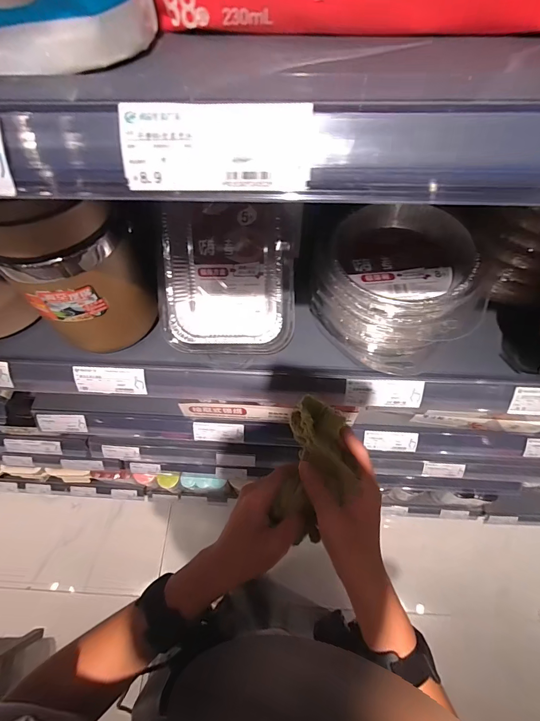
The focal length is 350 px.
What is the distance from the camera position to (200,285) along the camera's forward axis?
0.446 metres

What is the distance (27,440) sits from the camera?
841mm

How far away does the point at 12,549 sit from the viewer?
4.412 feet

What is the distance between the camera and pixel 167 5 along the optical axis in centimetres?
21.8

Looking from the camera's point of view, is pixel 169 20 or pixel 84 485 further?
pixel 84 485

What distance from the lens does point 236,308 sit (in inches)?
17.62

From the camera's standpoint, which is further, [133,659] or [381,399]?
[381,399]

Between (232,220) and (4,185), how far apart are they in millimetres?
261

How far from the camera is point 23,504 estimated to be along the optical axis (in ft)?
4.534

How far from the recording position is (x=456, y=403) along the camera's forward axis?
1.886ft

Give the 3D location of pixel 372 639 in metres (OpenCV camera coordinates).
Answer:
(0.086, 0.233, 0.290)

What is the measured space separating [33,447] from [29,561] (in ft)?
2.548

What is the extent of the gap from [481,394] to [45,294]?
61.5cm

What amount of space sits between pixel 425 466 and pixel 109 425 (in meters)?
0.723

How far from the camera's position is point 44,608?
122.9 centimetres

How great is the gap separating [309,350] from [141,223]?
0.247m

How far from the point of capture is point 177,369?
457mm

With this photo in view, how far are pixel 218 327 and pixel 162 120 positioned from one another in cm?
28.8

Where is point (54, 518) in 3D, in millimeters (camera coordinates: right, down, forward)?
(-851, 623, 1367)

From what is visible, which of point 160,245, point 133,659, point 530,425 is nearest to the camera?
point 133,659

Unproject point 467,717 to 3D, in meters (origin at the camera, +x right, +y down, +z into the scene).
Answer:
(0.791, 1.429, 1.384)

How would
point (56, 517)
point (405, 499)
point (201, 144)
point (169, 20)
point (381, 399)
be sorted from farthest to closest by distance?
point (56, 517), point (405, 499), point (381, 399), point (169, 20), point (201, 144)

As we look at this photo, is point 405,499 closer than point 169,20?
No
